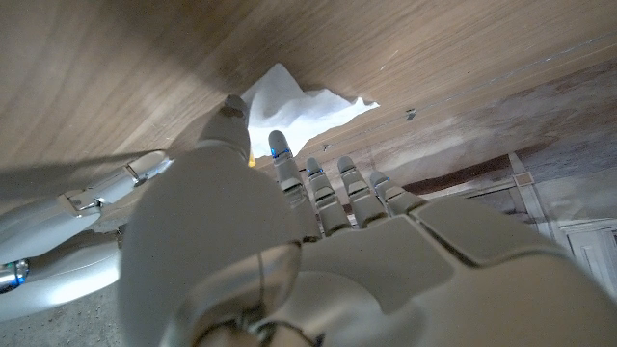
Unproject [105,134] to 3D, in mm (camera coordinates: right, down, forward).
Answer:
(-137, -28, 148)

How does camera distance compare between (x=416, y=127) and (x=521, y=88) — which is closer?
(x=521, y=88)

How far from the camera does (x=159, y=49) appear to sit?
9.1 centimetres

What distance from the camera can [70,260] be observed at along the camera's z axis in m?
0.176

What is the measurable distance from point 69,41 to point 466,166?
0.676 meters

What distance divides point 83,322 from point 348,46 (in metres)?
0.837

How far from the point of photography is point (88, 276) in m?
0.183

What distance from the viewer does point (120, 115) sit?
0.130m

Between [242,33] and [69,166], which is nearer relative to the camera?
[242,33]

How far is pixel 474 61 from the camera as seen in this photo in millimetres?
215

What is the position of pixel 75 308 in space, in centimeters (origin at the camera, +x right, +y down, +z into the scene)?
(-58.2, 30.4, 54.8)

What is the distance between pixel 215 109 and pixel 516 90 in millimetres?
602

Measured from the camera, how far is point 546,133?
457 millimetres

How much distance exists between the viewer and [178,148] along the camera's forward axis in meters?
0.214

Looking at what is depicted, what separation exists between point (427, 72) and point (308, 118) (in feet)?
0.398

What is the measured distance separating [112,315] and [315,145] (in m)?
0.716

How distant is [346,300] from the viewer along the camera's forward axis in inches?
2.00

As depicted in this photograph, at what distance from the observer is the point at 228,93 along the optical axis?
0.461ft

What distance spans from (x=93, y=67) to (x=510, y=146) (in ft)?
2.256

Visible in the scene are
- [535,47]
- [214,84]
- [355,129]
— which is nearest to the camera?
[214,84]

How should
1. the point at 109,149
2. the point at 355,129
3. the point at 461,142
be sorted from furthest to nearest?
the point at 461,142 > the point at 355,129 > the point at 109,149

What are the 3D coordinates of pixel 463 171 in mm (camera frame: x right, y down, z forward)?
(404, -19, 543)
